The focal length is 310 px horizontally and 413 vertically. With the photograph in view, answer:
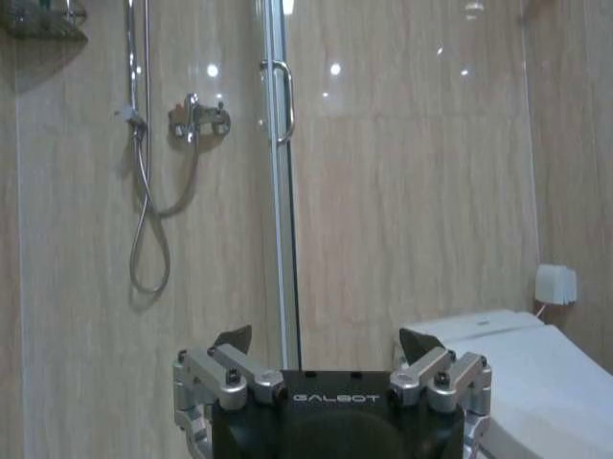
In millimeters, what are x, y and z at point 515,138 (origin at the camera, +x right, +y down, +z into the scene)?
(863, -296, 1319)

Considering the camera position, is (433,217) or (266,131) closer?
(266,131)

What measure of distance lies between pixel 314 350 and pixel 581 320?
0.977 metres

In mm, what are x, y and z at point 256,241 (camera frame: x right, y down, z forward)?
(-196, 26, 1093)

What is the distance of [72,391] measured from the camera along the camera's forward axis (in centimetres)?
95.4

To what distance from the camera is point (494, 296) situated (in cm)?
124.6

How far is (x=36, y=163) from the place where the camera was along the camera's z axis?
0.986m

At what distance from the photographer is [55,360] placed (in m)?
0.952

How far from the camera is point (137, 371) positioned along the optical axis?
992 mm

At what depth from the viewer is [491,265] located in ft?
4.115

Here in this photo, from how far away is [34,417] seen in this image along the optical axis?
0.931 m

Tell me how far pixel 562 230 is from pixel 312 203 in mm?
969

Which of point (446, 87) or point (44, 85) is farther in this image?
point (446, 87)

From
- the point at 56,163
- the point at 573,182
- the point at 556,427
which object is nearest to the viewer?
the point at 556,427

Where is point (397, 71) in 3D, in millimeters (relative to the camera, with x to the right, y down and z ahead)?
(343, -481, 1247)

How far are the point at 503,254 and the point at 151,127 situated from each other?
1.385 m

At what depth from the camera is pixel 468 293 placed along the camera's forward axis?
122.8cm

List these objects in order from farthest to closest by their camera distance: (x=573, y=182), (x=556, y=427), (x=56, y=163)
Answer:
(x=573, y=182)
(x=56, y=163)
(x=556, y=427)

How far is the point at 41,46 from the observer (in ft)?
3.317

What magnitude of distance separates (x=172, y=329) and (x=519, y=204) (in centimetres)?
139.2

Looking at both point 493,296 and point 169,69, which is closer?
point 169,69

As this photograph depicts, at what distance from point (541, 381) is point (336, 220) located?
689mm

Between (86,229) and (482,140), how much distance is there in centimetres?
149.0
